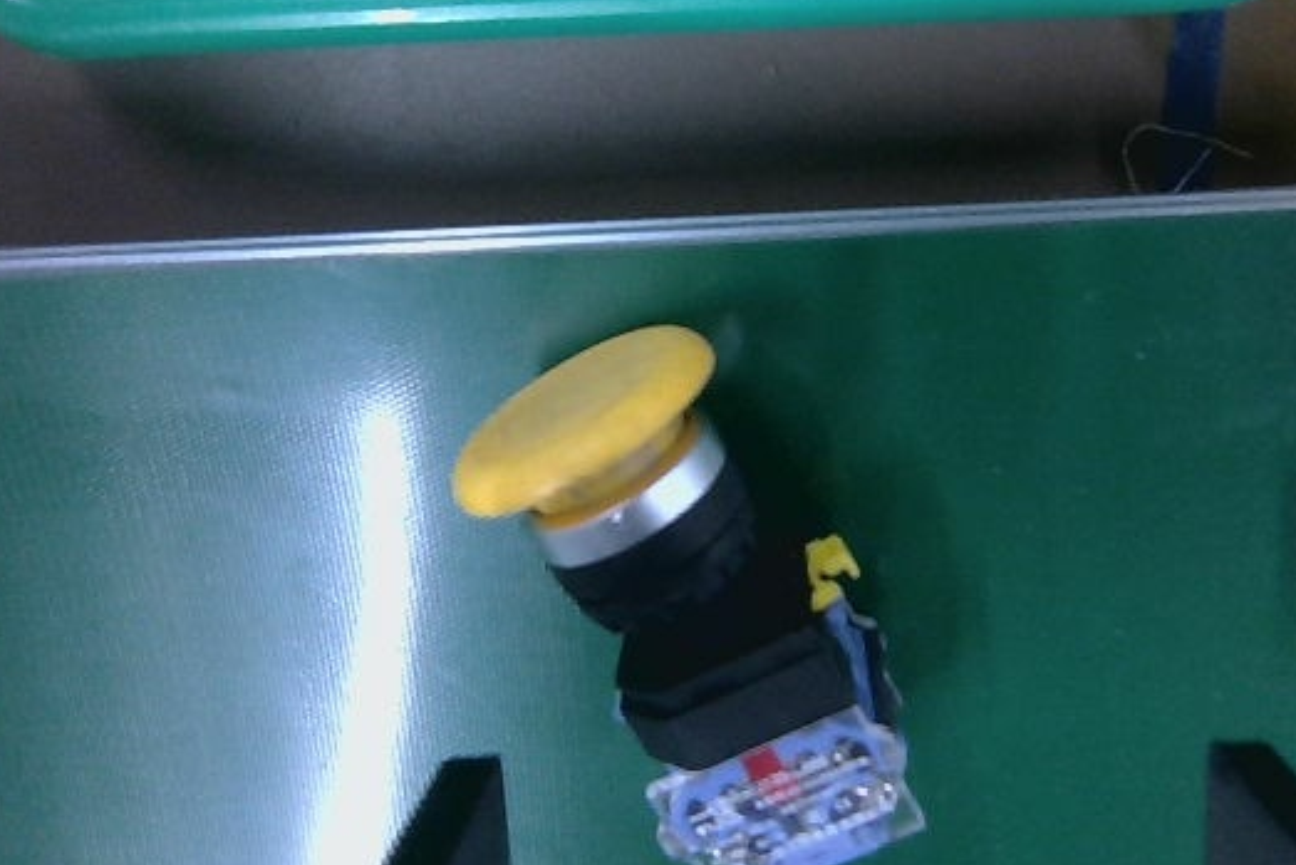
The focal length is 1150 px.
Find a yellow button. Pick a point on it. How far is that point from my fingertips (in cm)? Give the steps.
Where the fingertips would meet: at (848, 774), depth ≈ 16.0 cm
Yellow button: at (600, 415), depth ≈ 15.3 cm
Ahead = object depth − fingertip depth = 15.3 − 16.0 = -0.7 cm
Right of the fingertips ≈ -3.3 cm
Down from the fingertips ≈ -5.0 cm
Total distance = √(ahead² + right² + down²) = √((-0.7)² + (-3.3)² + (-5.0)²) = 6.0 cm
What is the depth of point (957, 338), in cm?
17.1
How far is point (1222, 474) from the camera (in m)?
0.17
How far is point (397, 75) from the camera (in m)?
0.23
